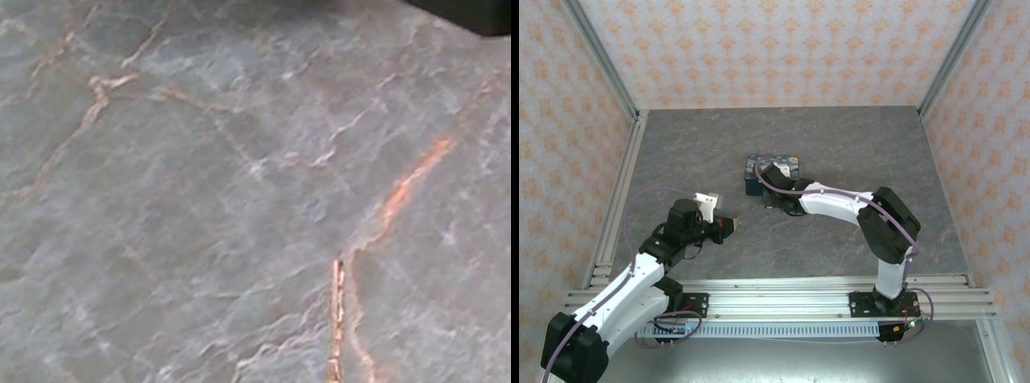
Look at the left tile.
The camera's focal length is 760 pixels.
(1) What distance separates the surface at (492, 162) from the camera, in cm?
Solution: 29.5 centimetres
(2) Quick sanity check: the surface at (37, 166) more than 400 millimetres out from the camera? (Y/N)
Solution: N
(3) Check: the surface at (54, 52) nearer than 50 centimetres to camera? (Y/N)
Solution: Y
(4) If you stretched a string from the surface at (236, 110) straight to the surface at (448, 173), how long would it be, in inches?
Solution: 3.5 inches
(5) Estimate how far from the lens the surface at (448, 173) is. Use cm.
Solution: 28.0 centimetres
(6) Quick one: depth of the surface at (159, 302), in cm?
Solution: 21.0 centimetres
